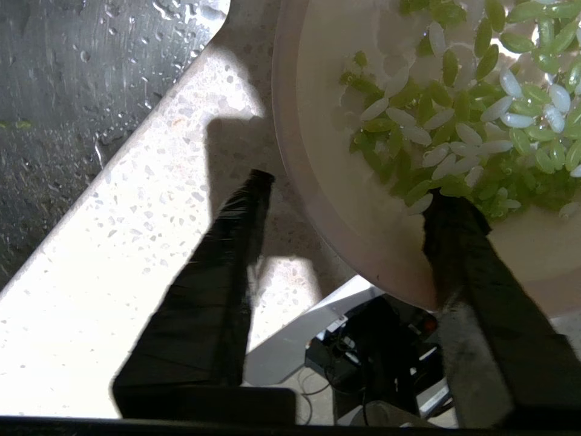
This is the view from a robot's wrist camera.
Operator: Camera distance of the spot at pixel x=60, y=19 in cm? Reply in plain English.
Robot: The picture puts the spot at pixel x=60, y=19 at a depth of 34cm.
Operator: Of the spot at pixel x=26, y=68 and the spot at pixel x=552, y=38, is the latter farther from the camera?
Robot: no
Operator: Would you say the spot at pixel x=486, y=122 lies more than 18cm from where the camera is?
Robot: no
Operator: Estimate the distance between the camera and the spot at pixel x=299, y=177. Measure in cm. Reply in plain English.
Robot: The camera sees the spot at pixel x=299, y=177 at a depth of 11cm.
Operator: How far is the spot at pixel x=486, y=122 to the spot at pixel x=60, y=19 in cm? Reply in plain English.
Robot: The distance separating the spot at pixel x=486, y=122 and the spot at pixel x=60, y=19 is roughly 36cm.
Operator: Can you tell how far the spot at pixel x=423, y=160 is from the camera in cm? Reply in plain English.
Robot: In camera coordinates, the spot at pixel x=423, y=160 has a depth of 13cm.
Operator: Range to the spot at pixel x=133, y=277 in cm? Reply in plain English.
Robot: The picture puts the spot at pixel x=133, y=277 at a depth of 17cm.
